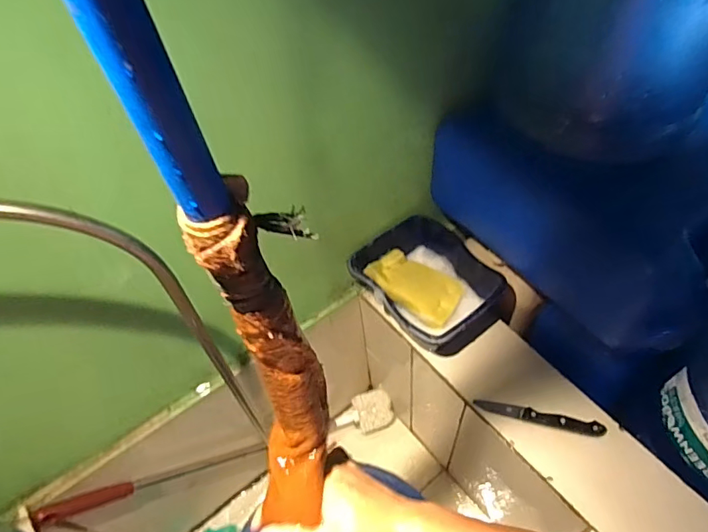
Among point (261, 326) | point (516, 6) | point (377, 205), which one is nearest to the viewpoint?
point (261, 326)

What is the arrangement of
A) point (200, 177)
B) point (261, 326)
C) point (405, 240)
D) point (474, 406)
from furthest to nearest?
point (405, 240) → point (474, 406) → point (261, 326) → point (200, 177)

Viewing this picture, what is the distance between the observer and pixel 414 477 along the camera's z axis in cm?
93.5

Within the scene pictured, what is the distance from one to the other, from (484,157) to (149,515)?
2.738ft

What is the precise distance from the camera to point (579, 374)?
65.1 centimetres

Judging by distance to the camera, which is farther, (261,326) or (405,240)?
(405,240)

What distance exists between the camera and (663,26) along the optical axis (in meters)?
0.445

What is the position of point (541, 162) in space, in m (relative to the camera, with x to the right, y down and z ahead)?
(0.236, -0.130, 0.573)

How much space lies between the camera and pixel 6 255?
1.491ft

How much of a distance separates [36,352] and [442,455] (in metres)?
0.723

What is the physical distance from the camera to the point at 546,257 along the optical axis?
1.969 feet

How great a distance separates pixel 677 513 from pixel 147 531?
2.805ft

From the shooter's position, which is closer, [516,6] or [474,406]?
[516,6]

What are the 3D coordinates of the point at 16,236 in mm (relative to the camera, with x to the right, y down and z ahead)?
(-275, -24, 456)

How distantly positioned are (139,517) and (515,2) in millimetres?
986

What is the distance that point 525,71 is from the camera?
561mm

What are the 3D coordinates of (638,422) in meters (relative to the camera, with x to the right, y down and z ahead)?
(0.410, 0.226, 0.620)

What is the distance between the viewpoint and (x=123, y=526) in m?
0.862

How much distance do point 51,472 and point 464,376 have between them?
52.8cm

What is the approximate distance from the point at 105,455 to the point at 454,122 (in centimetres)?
63.4

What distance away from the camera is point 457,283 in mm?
741

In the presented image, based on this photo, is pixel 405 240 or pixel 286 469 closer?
pixel 286 469

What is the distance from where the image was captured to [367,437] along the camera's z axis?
988 mm
